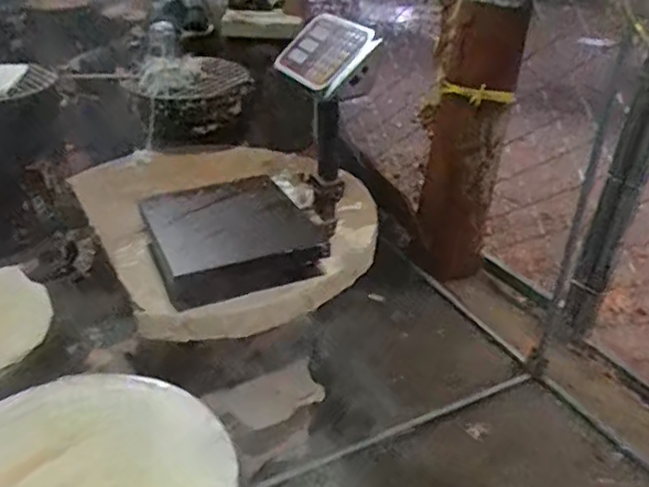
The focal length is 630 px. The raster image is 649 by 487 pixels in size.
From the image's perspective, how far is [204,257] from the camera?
3.853 feet

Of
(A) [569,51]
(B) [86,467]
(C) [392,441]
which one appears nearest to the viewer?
(B) [86,467]

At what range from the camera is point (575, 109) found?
255.9cm

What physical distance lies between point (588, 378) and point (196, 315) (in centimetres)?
162.6

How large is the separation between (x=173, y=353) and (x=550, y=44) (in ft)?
6.569

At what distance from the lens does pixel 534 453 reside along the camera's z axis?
6.185 ft

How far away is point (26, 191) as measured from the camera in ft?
7.861

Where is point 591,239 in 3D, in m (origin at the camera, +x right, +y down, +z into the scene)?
(1.010, -0.014, 2.402)

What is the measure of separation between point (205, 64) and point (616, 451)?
1954 millimetres

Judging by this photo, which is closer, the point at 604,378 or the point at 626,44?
the point at 626,44

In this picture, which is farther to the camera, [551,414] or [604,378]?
[604,378]

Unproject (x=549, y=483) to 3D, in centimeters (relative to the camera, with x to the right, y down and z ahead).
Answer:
(64.0, 68.3, 179.8)

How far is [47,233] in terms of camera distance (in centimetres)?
228.9

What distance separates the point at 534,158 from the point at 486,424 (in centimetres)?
122.1

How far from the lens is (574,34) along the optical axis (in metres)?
2.528

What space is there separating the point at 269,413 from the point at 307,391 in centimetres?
11.9

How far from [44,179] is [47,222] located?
23.8cm

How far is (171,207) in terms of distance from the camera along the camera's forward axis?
53.71 inches

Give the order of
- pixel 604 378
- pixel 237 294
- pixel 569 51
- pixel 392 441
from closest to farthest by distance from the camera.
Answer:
pixel 237 294 → pixel 392 441 → pixel 604 378 → pixel 569 51

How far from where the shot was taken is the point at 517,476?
1.804 m

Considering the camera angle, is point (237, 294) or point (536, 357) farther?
point (536, 357)

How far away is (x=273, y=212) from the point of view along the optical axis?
1.316 m

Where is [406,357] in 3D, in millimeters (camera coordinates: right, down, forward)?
(296, 415, 2290)
